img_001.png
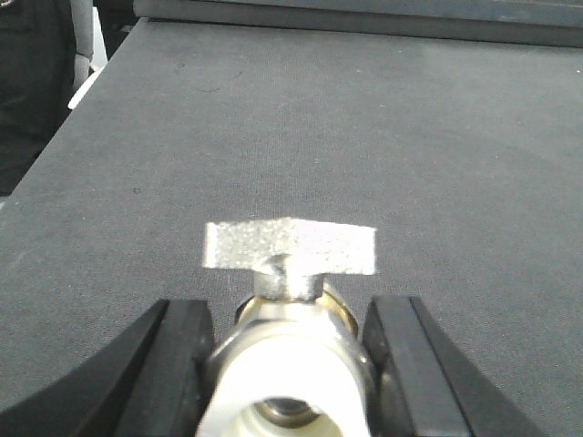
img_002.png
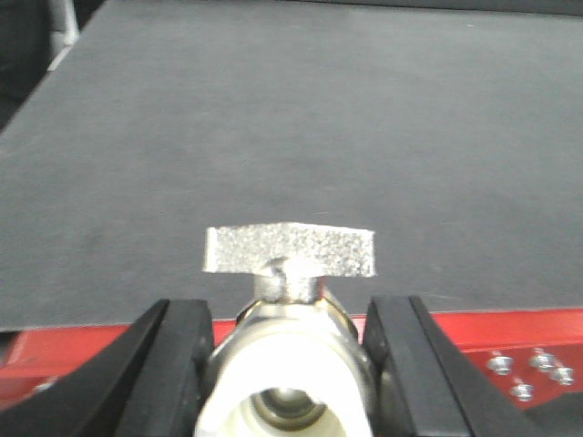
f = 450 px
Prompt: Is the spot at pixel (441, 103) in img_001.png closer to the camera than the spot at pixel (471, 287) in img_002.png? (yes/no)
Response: No

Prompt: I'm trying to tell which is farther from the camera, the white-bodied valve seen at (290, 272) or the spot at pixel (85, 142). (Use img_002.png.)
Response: The spot at pixel (85, 142)

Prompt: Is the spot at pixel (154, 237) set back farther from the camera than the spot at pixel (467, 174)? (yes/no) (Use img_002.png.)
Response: No

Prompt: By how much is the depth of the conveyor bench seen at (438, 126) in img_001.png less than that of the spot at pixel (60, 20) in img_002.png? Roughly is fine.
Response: 25 inches

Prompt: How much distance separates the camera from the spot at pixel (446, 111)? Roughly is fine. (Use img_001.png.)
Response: 26 inches

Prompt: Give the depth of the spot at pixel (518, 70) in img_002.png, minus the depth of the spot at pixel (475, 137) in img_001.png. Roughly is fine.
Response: 8 inches

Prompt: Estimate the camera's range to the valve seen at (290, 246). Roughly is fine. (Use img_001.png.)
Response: 5 inches

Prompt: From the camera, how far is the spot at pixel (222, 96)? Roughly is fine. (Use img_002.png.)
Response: 25 inches

